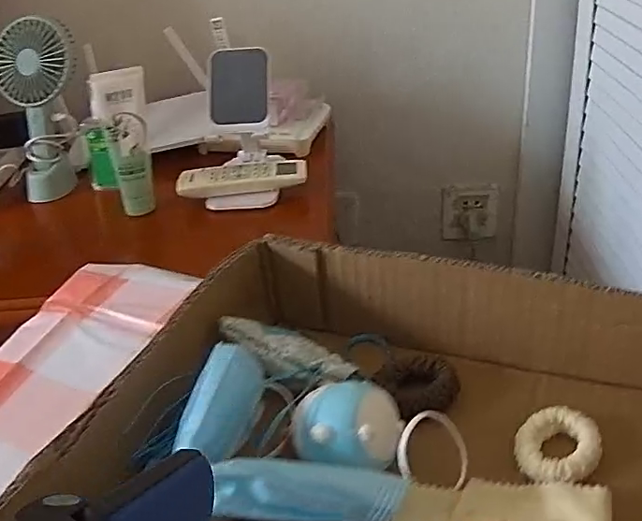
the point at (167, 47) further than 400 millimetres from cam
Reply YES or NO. YES.
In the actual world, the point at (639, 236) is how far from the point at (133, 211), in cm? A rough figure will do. 56 centimetres.
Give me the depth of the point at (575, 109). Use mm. 898 millimetres.
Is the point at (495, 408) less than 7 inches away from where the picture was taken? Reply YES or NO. NO.
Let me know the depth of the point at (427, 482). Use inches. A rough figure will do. 12 inches.
